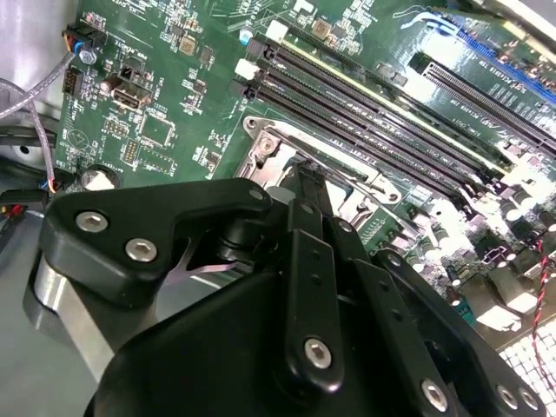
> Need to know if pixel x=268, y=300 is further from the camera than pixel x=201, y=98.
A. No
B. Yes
A
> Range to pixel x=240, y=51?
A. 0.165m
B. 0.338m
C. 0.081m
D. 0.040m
A
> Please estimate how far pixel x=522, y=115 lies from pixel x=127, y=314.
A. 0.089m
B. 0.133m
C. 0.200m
C
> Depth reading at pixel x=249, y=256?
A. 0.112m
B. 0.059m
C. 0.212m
A
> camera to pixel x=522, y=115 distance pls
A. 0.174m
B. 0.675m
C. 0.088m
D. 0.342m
A
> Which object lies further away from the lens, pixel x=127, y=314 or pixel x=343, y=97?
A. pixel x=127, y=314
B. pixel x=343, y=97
B
